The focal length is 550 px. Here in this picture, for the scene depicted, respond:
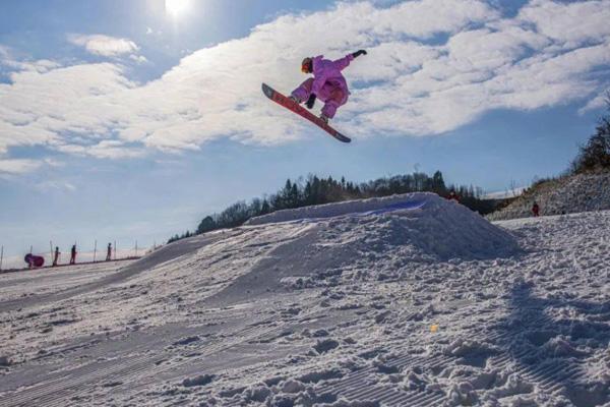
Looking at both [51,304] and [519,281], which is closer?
[519,281]

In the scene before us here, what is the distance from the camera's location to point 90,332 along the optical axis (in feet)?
25.5

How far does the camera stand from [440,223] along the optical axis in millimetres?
12633

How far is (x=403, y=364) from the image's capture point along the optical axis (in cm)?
487

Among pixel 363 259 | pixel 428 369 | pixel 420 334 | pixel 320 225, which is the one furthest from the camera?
pixel 320 225

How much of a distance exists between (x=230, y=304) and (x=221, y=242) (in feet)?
18.0

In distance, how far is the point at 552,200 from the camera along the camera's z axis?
30.8m

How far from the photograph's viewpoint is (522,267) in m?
9.45

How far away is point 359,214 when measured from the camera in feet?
45.4

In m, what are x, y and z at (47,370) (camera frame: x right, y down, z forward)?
(-2.87, 1.87, 6.18)

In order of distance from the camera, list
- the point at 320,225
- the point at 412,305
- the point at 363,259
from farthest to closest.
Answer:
the point at 320,225, the point at 363,259, the point at 412,305

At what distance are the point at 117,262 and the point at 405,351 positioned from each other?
24743 millimetres

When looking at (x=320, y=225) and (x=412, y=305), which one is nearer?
(x=412, y=305)

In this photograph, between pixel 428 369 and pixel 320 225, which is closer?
pixel 428 369

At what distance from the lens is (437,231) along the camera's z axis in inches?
481

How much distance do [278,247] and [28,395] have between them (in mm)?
6571

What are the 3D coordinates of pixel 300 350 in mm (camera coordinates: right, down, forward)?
(-47, 1505, 5680)

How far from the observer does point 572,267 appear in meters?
8.69

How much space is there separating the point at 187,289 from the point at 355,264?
312cm

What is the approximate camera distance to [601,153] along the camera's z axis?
36188 millimetres

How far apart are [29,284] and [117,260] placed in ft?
39.3

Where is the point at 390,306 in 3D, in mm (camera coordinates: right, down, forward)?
(1100, 1321, 7098)

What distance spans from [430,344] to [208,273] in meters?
6.59
